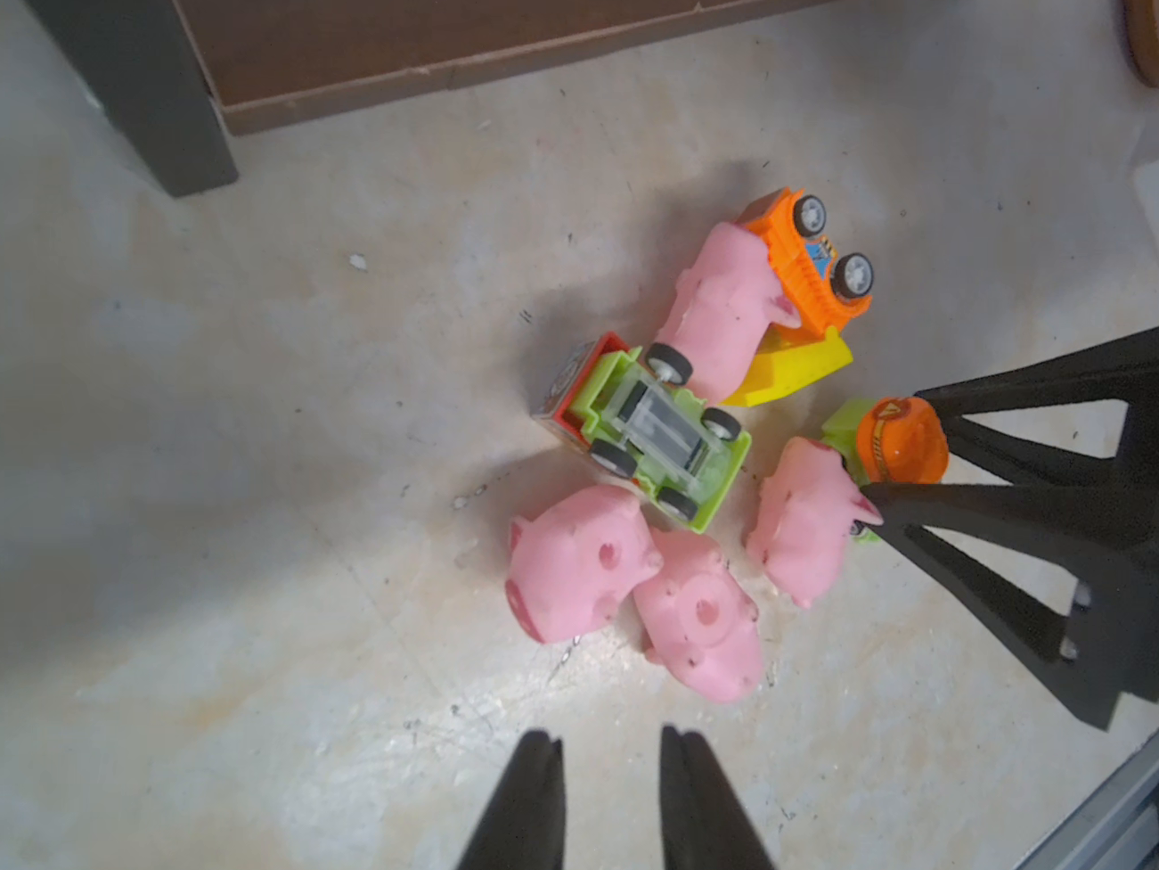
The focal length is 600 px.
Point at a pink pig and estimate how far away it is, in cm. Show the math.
Location: (815, 508)
Endpoints: (765, 572), (845, 468)
Size in the image = sqrt((845 - 765)^2 + (572 - 468)^2) = 131 px
Actual size: about 3.8 cm
Depth = focal length * actual size / size in the image = 600 * 3.8 / 131 = 17.4 cm
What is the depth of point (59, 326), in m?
0.125
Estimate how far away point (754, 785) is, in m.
0.205
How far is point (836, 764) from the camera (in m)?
0.221
